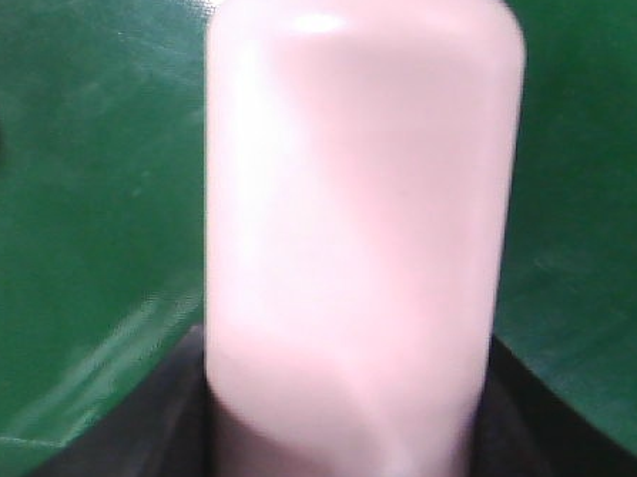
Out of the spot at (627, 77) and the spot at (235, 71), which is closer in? the spot at (235, 71)
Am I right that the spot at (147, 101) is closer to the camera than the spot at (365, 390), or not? no
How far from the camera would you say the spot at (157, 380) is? Estimated at 0.096 meters.
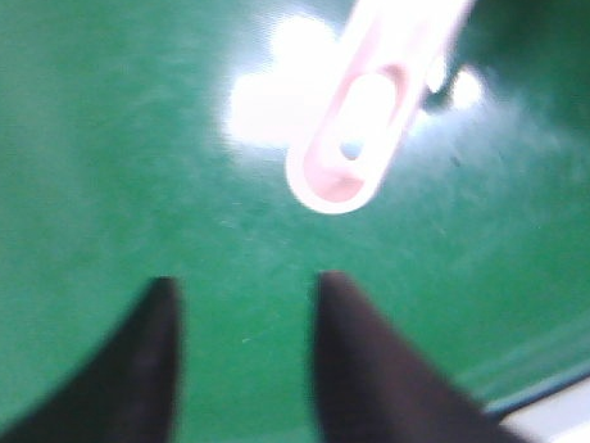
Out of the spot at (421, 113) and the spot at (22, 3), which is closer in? the spot at (421, 113)
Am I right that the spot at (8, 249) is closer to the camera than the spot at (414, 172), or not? no
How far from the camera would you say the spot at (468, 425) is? Estimated at 0.075 meters.
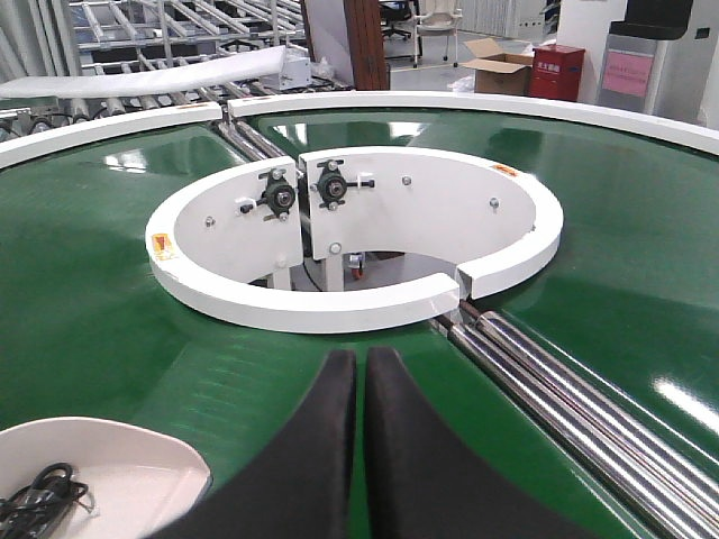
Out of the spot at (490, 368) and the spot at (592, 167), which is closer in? the spot at (490, 368)
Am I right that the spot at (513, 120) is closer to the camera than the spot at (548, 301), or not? no
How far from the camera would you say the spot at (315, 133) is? Estimated at 1.413 meters.
